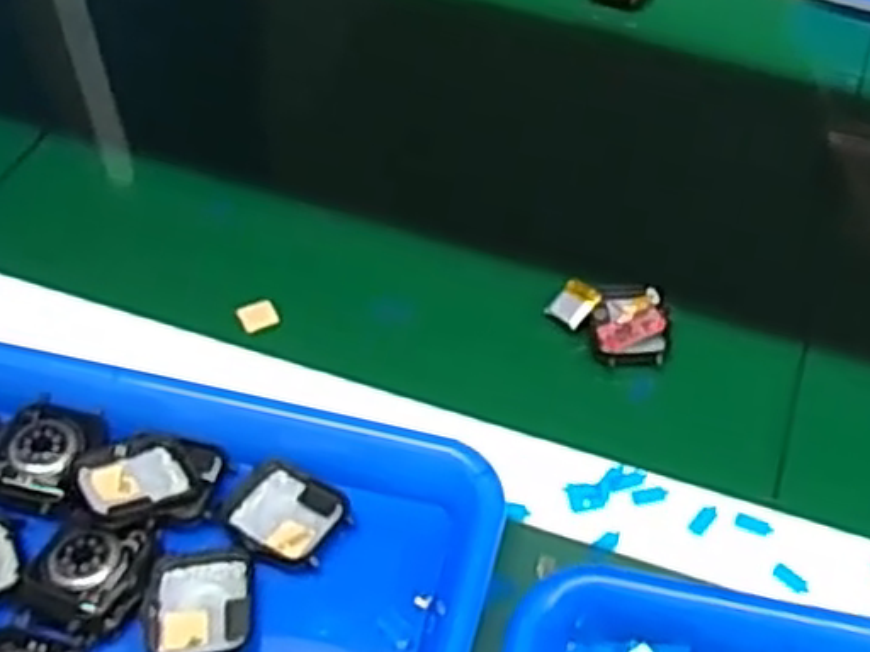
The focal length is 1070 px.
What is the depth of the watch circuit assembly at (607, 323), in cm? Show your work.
Edge pixels: (544, 314), (670, 327)
Physical span: about 6.0 cm
Span in the image = sqrt((670 - 544)^2 + (327 - 314)^2) = 127 px
Distance from the camera = focal length * physical span / span in the image = 1070 * 6.0 / 127 = 50.6 cm
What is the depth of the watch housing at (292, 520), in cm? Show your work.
Edge pixels: (239, 487), (326, 542)
Physical span: about 4.1 cm
Span in the image = sqrt((326 - 239)^2 + (542 - 487)^2) = 103 px
Distance from the camera = focal length * physical span / span in the image = 1070 * 4.1 / 103 = 42.6 cm
